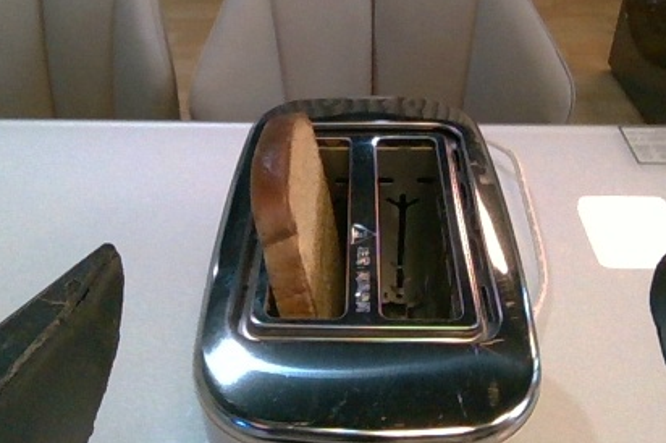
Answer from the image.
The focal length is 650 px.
1. If the end effector travels 7 cm straight along where it's pointed, does it stop short of the toaster seen at 388,403?
A. Yes
B. No
A
2. In the gripper's frame, where vertically is the toaster seen at 388,403 compared with the gripper's line of pointing?
A. 15 cm up
B. 15 cm down
B
3. Which direction and how far sideways to align the fingertips with the bread?
A. 3 cm left
B. 3 cm right
A
